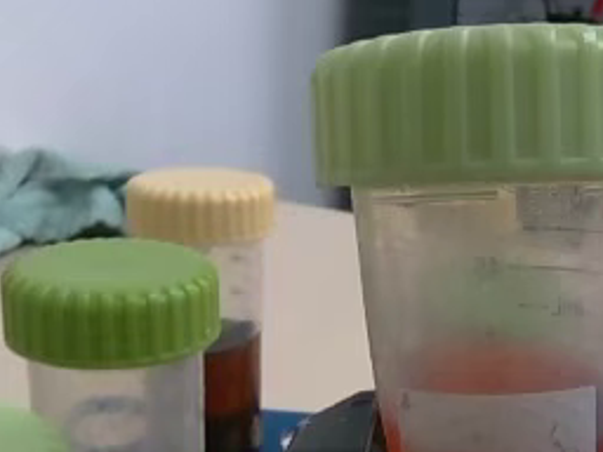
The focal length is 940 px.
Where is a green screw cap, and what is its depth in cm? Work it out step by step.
Location: (104, 302)
Edge pixels: (3, 303), (217, 303)
Apparent span = 217 - 3 = 214 px
True span ≈ 3.3 cm
Depth = focal length × true span / apparent span = 940 × 3.3 / 214 = 14.5 cm
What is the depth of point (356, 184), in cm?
8.1
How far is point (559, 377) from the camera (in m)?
0.08
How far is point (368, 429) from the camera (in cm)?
8.7
